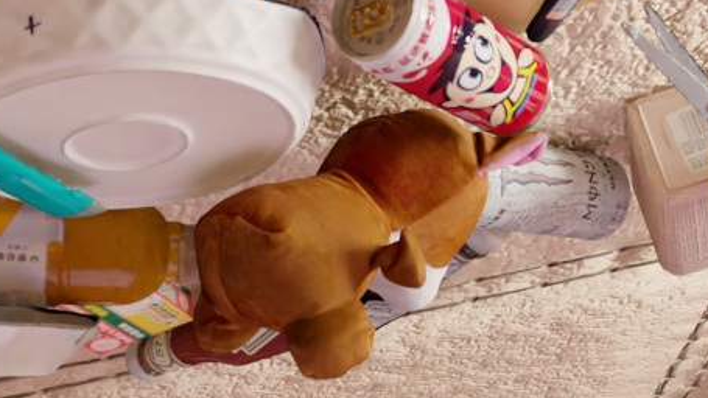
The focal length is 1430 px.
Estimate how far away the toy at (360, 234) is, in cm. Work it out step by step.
Edge pixels: (187, 329), (544, 138)
True size ≈ 22.4 cm
Size in pixels = √((544 − 187)² + (329 − 138)²) = 405 px
Depth = focal length × true size ÷ size in pixels = 1430 × 22.4 ÷ 405 = 79.1 cm
